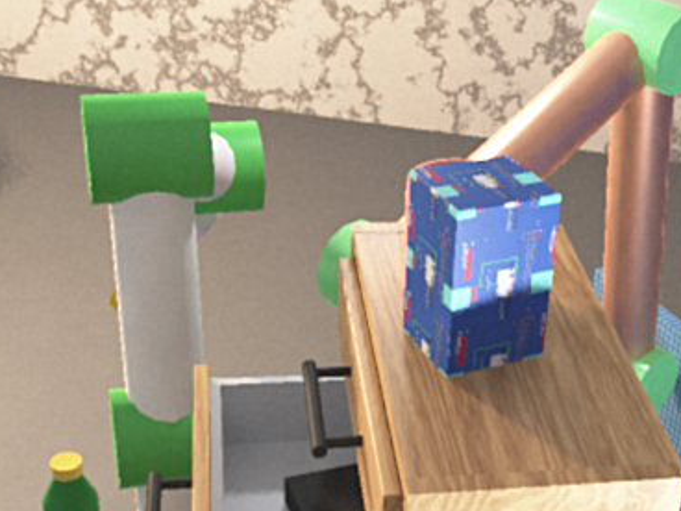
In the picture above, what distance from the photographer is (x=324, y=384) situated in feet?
3.514

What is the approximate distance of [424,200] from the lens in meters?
0.829

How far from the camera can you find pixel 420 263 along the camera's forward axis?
2.791ft

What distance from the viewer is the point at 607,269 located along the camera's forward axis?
1391 mm
